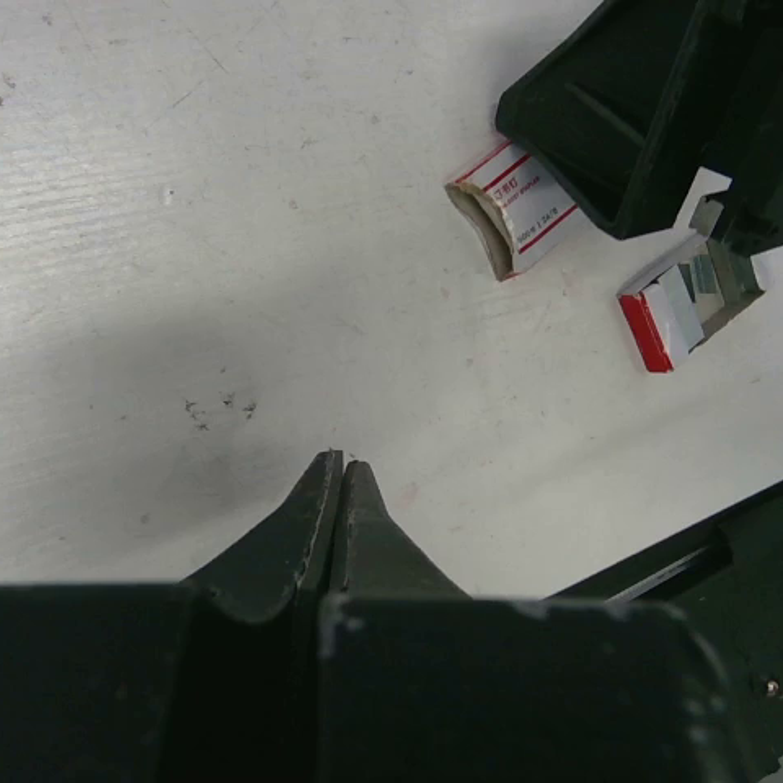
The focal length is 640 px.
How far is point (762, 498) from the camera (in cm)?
31.2
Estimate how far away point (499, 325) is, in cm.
23.7
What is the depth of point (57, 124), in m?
0.172
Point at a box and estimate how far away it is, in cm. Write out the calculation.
Position in the image: (519, 211)
Endpoints: (476, 161), (545, 254)
Size in the image = √((545 - 476)² + (254 - 161)²) = 116 px
Real size ≈ 4.1 cm
Distance from the camera = focal length × real size / size in the image = 640 × 4.1 / 116 = 22.6 cm
